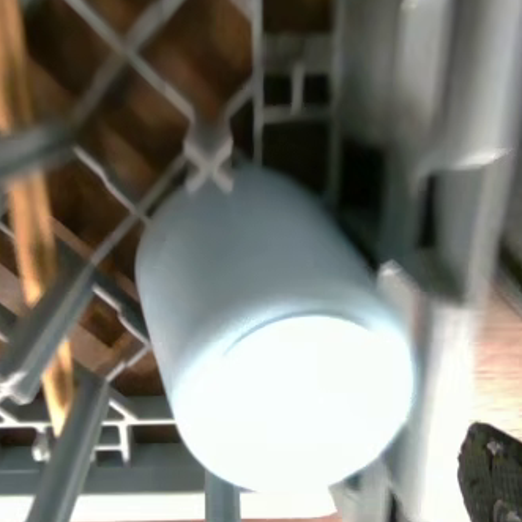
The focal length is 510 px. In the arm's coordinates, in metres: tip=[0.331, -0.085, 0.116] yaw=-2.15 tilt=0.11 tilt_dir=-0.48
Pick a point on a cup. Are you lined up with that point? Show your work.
Cup: at (272, 344)
Where the gripper would land: (213, 402)
Error right in the image ~ 0.013 m
Error up in the image ~ 0.013 m
Image right, in the arm's axes = (cos(yaw), sin(yaw)) = (cos(-2.15), sin(-2.15)) = (-0.547, -0.837)
Image up, in the arm's axes = (-sin(yaw), cos(yaw)) = (0.837, -0.547)
Move = error right * image right + error up * image up = 0.013 * (-0.547, -0.837) + 0.013 * (0.837, -0.547) = (0.004, -0.018) m
New position = tip + move = (0.331, -0.085) + (0.004, -0.018) = (0.335, -0.103) m
Distance to move = sqrt(0.004**2 + (-0.018)**2) = 0.018 m
Lined up (within 0.02 m)? 0.018 < 0.02, so yes
